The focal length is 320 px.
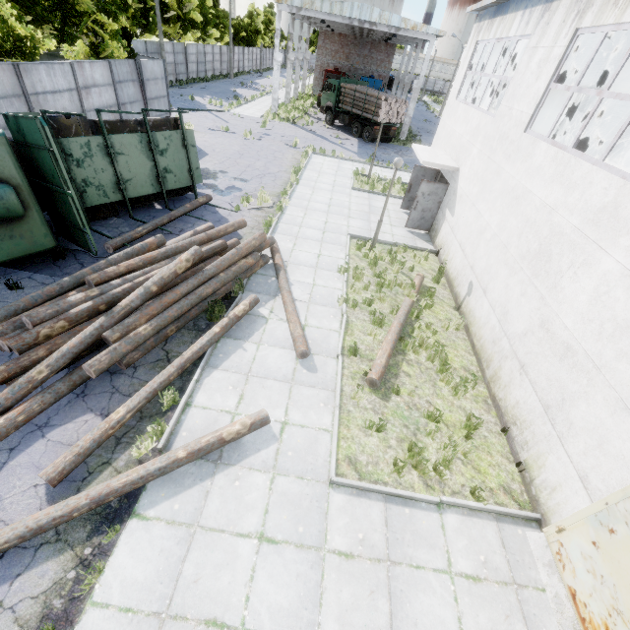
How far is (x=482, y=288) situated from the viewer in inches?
354

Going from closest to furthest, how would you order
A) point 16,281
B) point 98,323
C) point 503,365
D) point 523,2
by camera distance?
point 98,323, point 503,365, point 16,281, point 523,2

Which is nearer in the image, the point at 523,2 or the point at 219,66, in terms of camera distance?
the point at 523,2

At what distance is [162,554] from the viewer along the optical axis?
4516mm

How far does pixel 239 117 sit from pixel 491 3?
2175cm

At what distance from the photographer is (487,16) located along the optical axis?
41.2 feet

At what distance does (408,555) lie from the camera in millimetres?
4957

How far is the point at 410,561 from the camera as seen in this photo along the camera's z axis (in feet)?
16.1

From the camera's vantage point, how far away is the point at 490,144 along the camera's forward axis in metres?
10.2

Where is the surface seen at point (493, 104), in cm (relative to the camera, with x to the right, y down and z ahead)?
(881, -1037, 1554)

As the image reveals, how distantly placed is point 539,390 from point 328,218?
1077cm

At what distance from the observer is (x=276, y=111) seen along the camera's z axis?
30.9 meters

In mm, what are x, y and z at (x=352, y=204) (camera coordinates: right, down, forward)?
(1940, -5669, 16125)

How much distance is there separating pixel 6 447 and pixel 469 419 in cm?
863

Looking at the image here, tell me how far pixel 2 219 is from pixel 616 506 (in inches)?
502

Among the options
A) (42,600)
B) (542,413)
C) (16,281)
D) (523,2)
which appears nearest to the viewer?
(42,600)

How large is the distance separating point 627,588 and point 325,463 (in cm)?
429

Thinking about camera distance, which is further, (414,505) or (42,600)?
(414,505)

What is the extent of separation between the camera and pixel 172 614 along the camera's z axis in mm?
4074

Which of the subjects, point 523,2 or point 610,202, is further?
point 523,2

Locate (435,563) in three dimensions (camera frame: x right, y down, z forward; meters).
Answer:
(1.89, 3.89, 4.93)

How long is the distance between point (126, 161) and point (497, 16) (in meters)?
14.5

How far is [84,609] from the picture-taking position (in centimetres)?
399
